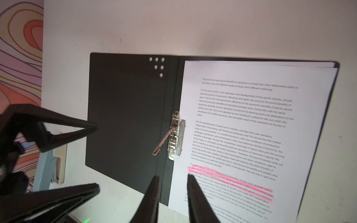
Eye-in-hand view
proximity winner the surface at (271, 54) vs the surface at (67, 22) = surface at (271, 54)
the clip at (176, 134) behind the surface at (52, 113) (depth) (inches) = 3.9
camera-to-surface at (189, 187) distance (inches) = 3.2
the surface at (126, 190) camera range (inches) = 12.8
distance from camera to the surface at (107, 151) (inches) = 13.4
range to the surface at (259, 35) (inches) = 7.9
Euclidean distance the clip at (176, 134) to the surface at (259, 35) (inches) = 8.5
